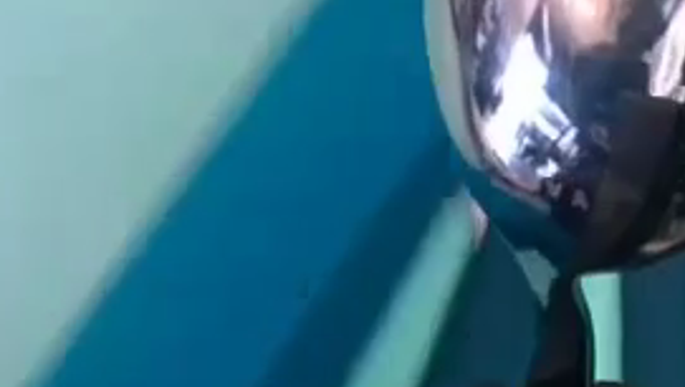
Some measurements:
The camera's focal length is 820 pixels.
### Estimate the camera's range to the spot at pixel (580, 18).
0.080 m

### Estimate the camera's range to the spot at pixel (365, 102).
0.212 m

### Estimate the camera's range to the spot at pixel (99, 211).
0.271 m

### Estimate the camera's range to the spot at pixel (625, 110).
0.080 m

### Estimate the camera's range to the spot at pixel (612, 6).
0.078 m

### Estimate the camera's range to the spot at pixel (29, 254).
0.274 m

